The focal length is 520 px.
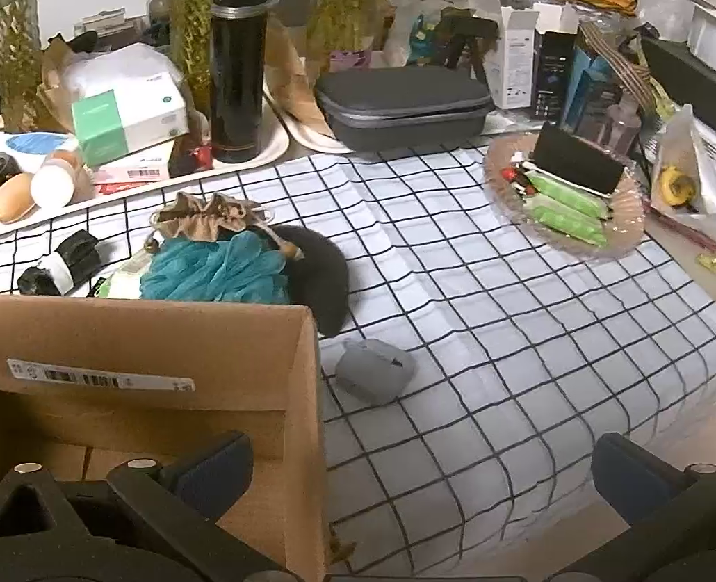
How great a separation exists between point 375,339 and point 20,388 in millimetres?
284

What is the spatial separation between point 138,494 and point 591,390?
1.442ft

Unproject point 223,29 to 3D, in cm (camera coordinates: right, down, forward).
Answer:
(-15.5, -28.5, 50.9)

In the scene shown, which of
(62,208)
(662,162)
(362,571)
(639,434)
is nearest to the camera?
(362,571)

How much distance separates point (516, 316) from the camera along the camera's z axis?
49.1 cm

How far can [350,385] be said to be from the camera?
415 millimetres

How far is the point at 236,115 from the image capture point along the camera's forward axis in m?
0.59

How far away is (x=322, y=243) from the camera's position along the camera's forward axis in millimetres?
478

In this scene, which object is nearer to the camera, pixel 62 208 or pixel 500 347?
pixel 500 347

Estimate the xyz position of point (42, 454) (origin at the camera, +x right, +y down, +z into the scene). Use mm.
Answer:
(-253, 123, 342)

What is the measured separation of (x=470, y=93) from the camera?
0.63 metres

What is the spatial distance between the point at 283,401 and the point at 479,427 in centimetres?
18.2

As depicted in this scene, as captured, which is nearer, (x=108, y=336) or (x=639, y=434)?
(x=108, y=336)

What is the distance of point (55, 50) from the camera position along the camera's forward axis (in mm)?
606

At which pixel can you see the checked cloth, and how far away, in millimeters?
(502,301), 503 millimeters

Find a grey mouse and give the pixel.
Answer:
[374,368]

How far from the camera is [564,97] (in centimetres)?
73.0

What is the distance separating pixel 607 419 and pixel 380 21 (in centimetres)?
66.0

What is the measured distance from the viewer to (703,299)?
534 mm
